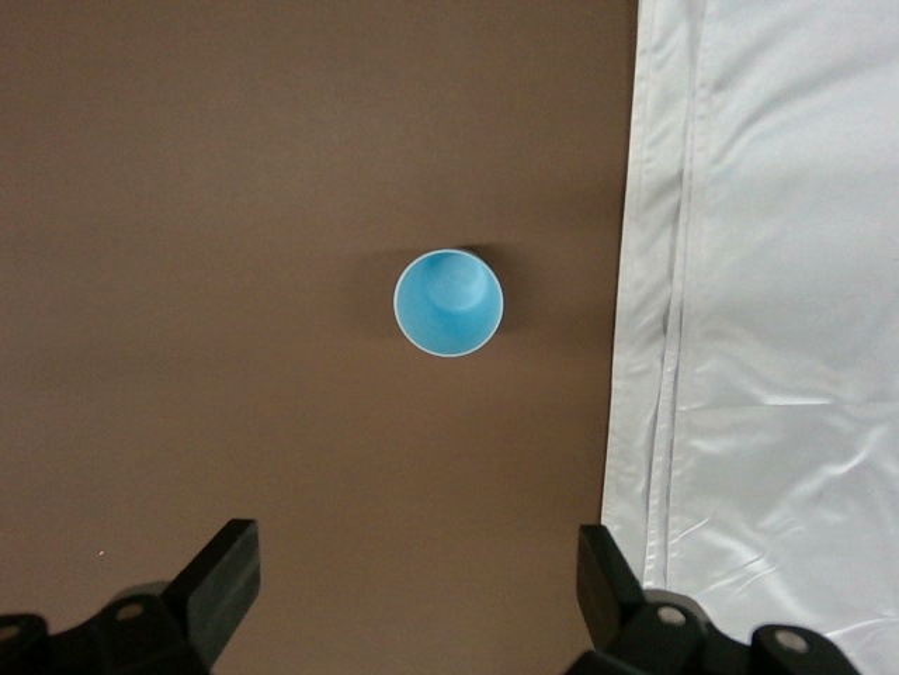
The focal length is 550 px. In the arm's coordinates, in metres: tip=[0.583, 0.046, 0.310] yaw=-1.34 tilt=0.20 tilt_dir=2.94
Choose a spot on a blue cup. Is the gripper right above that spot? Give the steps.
Blue cup: at (447, 303)
Where the gripper would land: (470, 327)
Error right in the picture ≈ -0.021 m
Error up in the picture ≈ 0.012 m
Picture right, in the arm's axes = (cos(yaw), sin(yaw)) = (cos(-1.34), sin(-1.34)) = (0.229, -0.973)
Picture up, in the arm's axes = (-sin(yaw), cos(yaw)) = (0.973, 0.229)
Move = error right × picture right + error up × picture up = -0.021 × (0.229, -0.973) + 0.012 × (0.973, 0.229) = (0.007, 0.023) m
New position = tip + move = (0.583, 0.046) + (0.007, 0.023) = (0.590, 0.069) m
Length of the move = √(0.007² + 0.023²) = 0.024 m
Lined up (within 0.02 m)? 0.024 ≥ 0.02, so no
